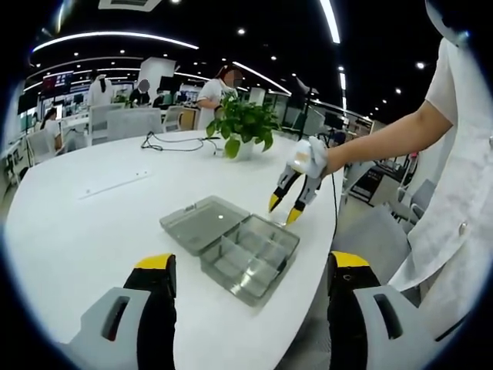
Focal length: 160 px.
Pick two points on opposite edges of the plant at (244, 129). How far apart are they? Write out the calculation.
Actual size ≈ 27.8 cm
Edges: (218, 117), (272, 143)
Size in the image = √((272 - 218)² + (143 - 117)²) = 60 px
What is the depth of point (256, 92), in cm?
490.5
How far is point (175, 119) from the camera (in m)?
2.60
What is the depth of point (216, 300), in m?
0.20
